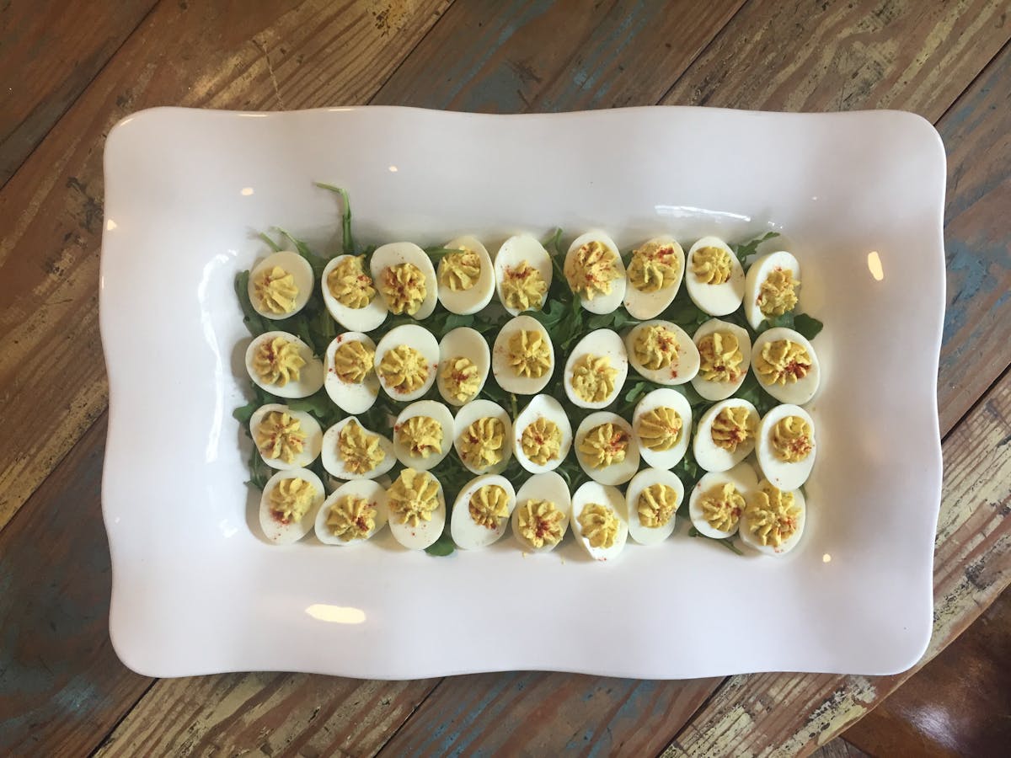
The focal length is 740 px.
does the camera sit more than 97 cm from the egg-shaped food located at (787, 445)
No.
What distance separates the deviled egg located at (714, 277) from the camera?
48.4 cm.
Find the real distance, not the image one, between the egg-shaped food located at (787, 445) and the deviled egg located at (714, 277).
12.0 cm.
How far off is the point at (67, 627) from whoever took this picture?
52.6 cm.
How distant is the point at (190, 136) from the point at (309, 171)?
7.5 cm.
